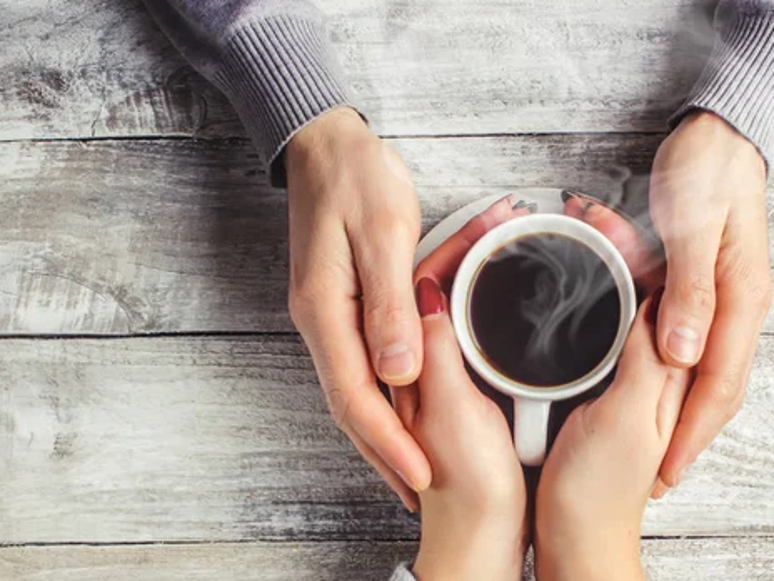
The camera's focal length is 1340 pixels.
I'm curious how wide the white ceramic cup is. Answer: 7.6 cm
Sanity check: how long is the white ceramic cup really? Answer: 11.0 cm
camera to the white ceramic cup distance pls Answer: 57.7 cm
